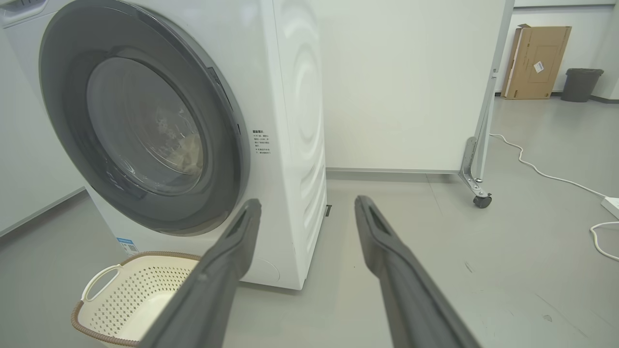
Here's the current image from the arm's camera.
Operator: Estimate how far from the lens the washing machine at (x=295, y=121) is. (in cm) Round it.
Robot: Roughly 50 cm
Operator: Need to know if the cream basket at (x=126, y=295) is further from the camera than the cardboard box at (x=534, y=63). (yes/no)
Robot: No
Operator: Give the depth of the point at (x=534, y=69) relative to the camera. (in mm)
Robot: Roughly 2114 mm
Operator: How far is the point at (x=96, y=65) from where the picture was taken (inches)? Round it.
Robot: Roughly 18 in
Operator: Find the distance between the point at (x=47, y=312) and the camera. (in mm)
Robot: Roughly 646 mm
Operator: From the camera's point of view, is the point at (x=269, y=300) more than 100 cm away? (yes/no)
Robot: No
